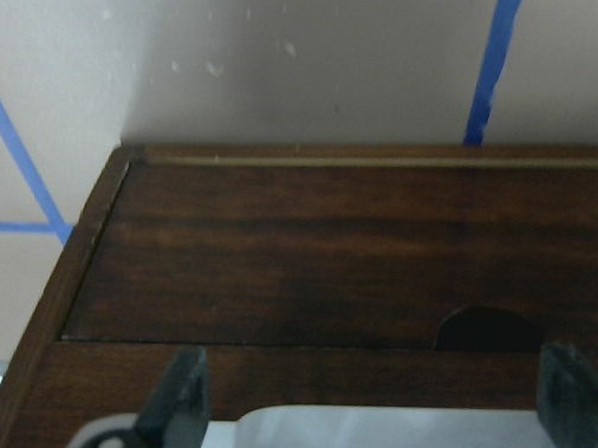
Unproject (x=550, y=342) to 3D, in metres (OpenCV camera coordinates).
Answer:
(0.091, 0.043, 0.197)

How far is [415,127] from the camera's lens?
0.881 feet

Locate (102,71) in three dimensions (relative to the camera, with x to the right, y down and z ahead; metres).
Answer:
(-0.091, -0.071, 0.261)

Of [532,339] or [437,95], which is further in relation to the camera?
[437,95]

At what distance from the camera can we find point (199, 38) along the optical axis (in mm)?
243

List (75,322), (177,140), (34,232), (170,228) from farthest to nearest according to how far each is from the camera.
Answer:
(34,232) > (177,140) > (170,228) > (75,322)

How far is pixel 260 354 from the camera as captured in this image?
19.9cm

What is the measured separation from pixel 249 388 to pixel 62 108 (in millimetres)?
176

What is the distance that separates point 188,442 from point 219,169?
165 mm

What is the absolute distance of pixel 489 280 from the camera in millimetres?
217

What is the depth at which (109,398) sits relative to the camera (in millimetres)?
194

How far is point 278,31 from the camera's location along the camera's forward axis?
0.777 feet

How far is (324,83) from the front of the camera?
0.255m

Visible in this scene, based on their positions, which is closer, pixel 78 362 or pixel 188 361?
pixel 188 361

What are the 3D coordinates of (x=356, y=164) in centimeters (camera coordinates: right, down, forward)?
(2.8, -2.9, 27.0)

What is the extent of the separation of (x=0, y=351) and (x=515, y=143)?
1.481 feet

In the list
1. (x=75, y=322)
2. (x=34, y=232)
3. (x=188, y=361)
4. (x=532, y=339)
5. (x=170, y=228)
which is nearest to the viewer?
(x=188, y=361)

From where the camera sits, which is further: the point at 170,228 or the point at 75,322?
the point at 170,228

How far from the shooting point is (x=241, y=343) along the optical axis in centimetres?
20.6

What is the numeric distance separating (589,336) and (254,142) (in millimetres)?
177

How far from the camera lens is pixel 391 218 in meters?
0.243

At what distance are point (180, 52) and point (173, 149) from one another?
5.3cm

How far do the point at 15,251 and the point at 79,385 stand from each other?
21.3cm
